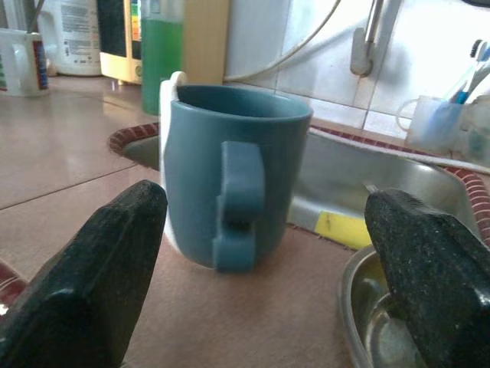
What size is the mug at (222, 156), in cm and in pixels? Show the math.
Actual span: about 11.2 cm
Edge pixels: (198, 263), (239, 88)
Apparent span = sqrt((239 - 198)^2 + (263 - 88)^2) = 180 px
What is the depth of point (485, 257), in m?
0.061
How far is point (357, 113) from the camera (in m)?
0.577
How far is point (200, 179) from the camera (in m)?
0.142
